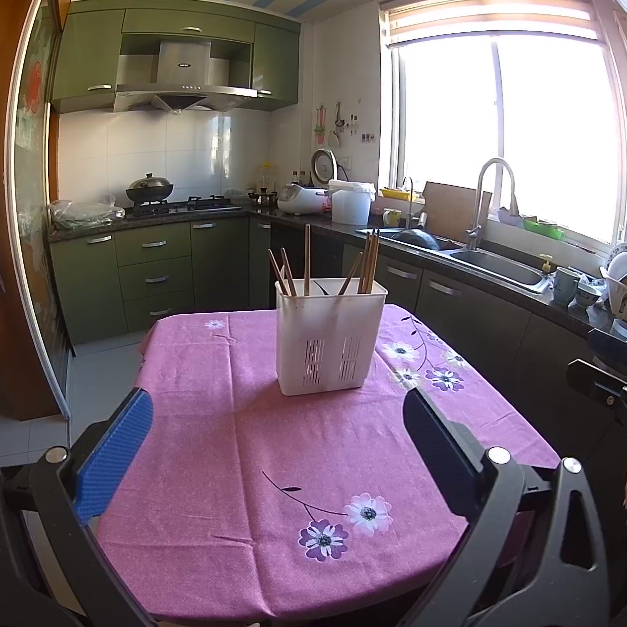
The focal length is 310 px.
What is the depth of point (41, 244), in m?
1.270
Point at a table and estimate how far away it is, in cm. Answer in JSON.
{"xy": [191, 478], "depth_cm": 29.1}
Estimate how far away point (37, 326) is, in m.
1.042
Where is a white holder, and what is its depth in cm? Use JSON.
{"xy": [331, 336], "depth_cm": 39.5}
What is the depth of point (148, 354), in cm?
51.2
